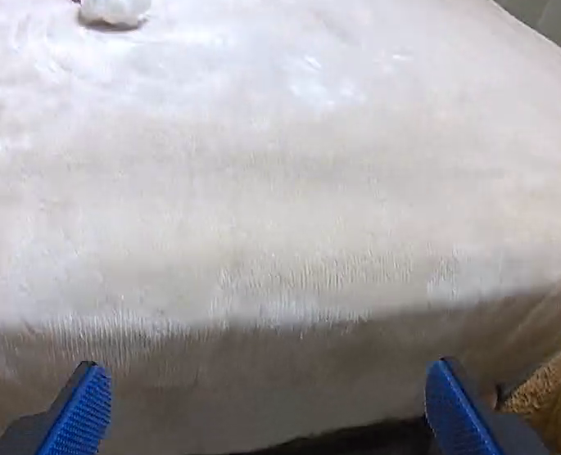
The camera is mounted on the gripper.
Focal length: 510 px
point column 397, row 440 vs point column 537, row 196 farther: point column 397, row 440
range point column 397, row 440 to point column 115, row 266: 597mm
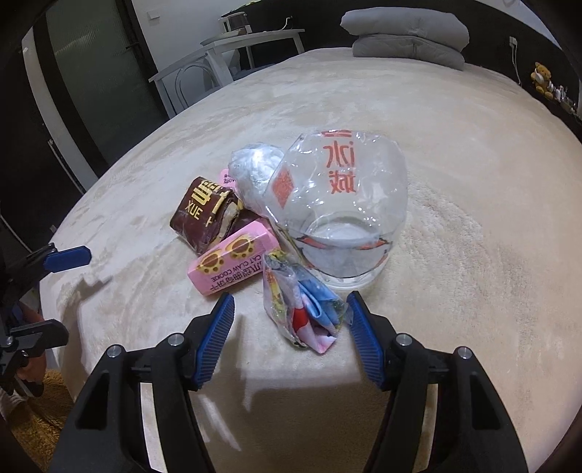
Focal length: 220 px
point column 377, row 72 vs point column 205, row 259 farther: point column 377, row 72
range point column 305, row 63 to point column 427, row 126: 864mm
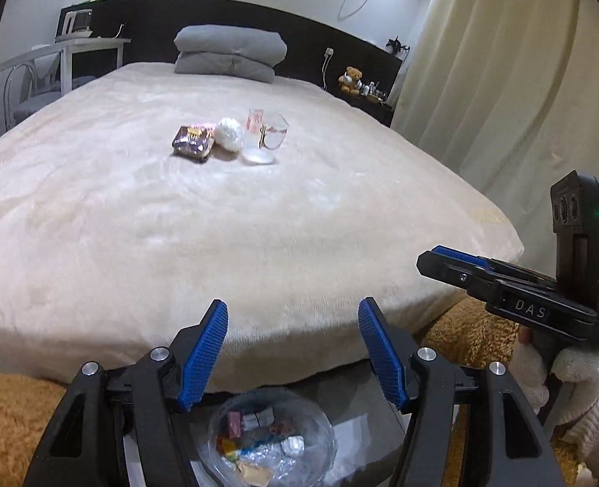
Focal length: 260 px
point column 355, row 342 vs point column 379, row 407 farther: point column 379, row 407
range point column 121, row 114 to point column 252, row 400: 665mm
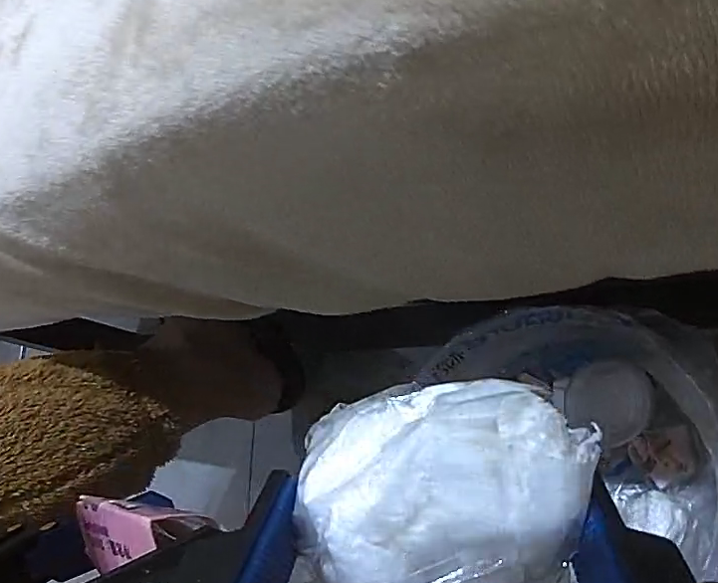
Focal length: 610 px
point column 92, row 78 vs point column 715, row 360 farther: point column 715, row 360
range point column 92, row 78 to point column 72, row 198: 47mm
